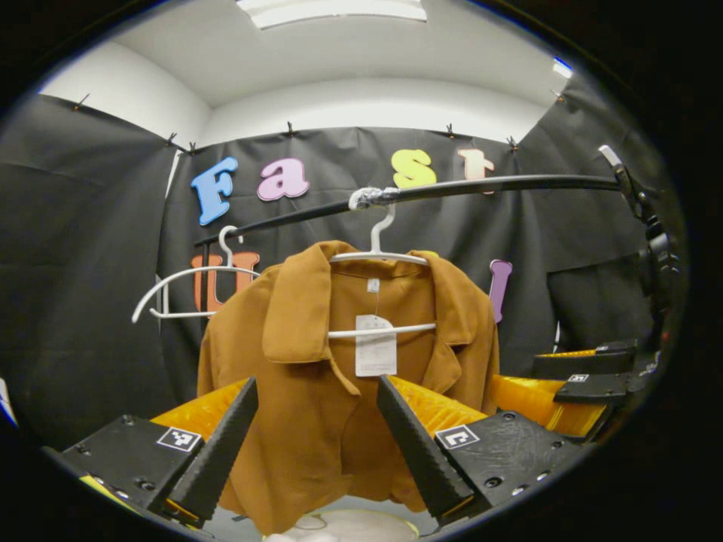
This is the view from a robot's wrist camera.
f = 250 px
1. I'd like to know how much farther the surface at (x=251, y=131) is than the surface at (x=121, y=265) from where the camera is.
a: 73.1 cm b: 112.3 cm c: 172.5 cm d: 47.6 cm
a
